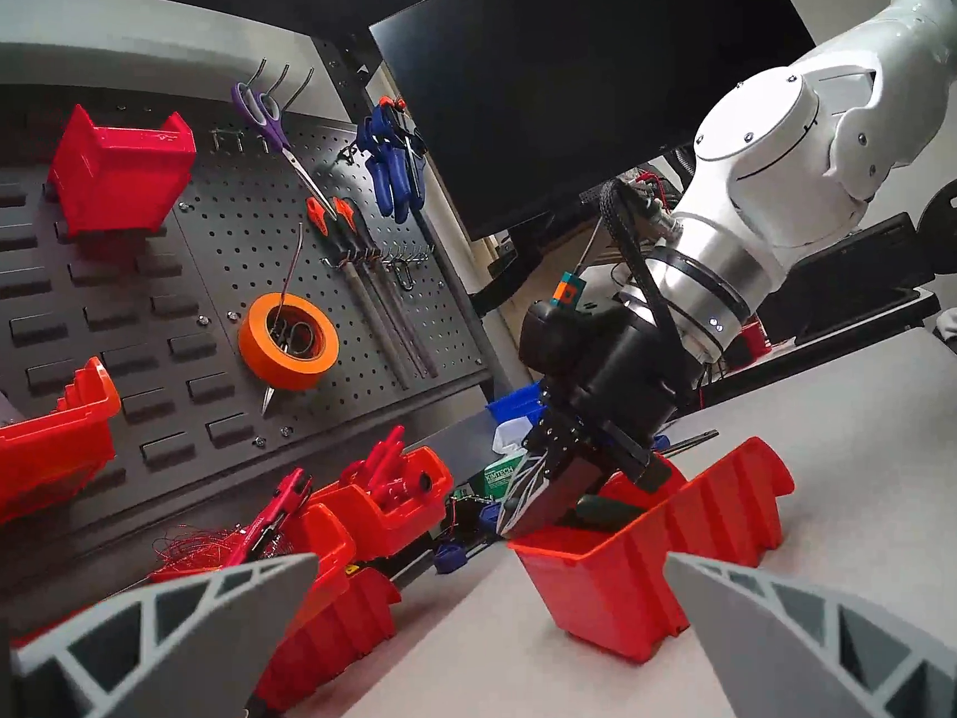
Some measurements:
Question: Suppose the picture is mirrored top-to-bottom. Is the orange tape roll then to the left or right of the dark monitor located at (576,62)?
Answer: Left

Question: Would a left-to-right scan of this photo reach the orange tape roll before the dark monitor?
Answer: Yes

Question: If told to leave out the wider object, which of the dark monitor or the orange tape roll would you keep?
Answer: The orange tape roll

